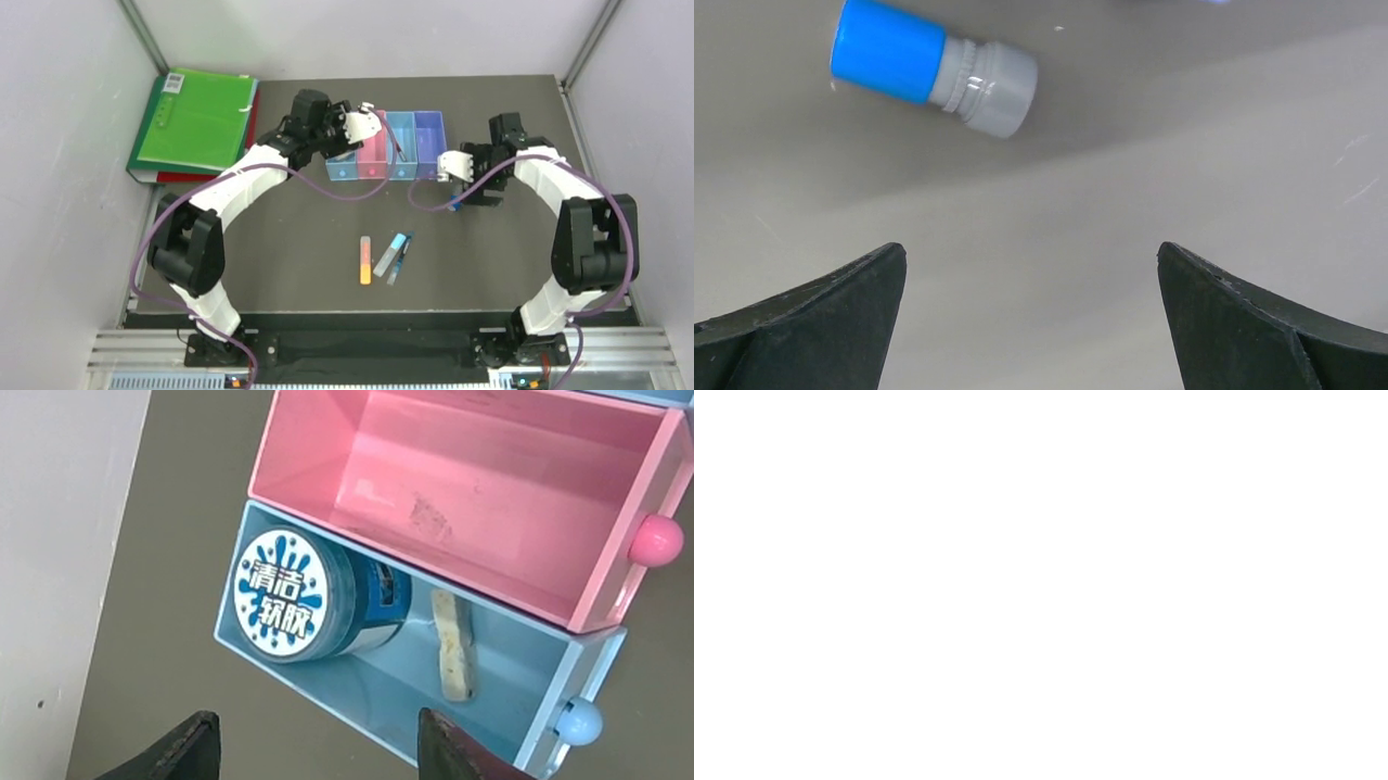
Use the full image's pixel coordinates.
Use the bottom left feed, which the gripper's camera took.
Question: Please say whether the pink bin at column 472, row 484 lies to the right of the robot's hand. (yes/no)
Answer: Yes.

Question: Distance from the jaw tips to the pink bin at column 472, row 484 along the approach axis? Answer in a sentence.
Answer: The axial distance from the jaws to the pink bin at column 472, row 484 is 0.170 meters.

